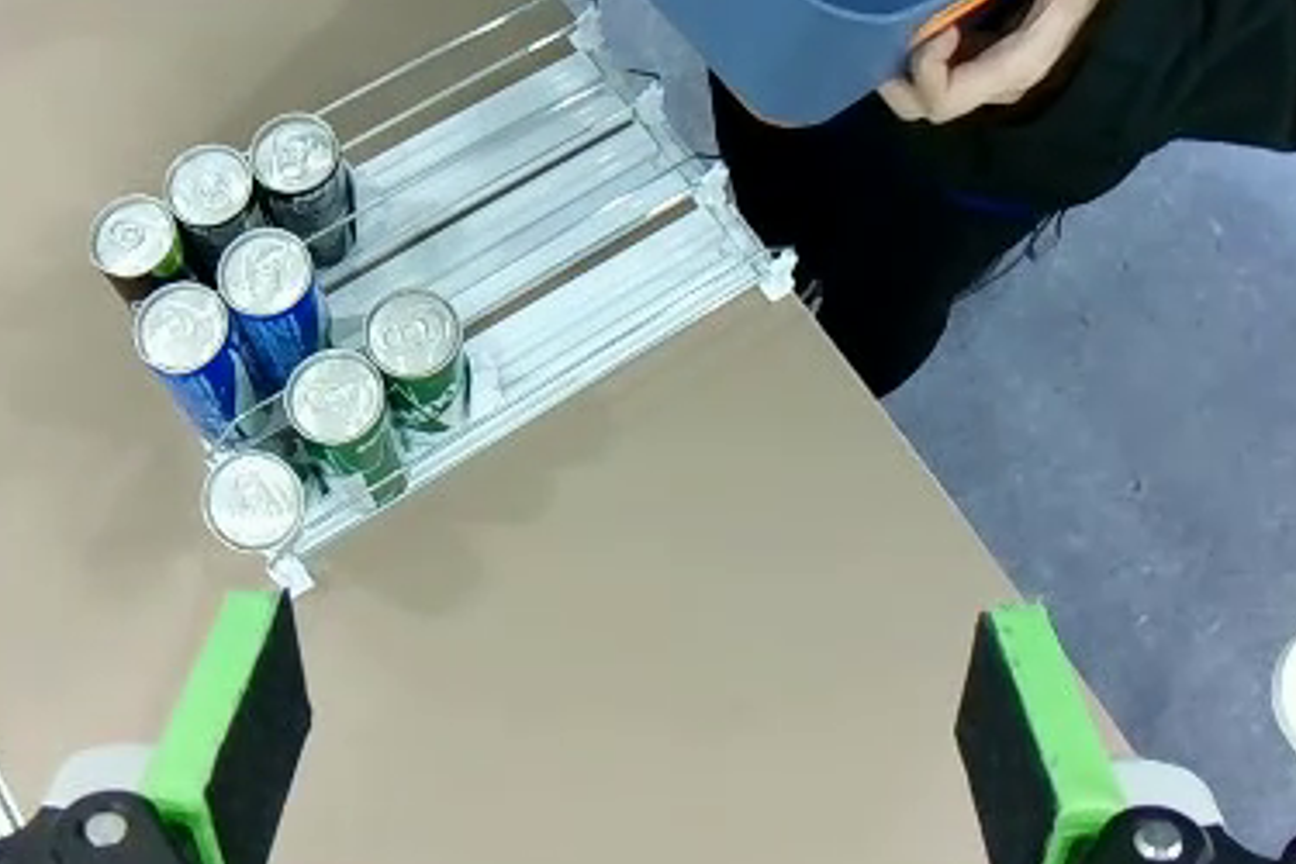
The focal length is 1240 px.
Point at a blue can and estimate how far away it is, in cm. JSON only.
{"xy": [264, 278], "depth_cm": 64.4}
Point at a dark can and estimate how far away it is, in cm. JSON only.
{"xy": [305, 181], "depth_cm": 68.9}
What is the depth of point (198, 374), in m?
0.630
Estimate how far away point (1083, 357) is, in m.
1.810
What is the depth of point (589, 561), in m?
0.736
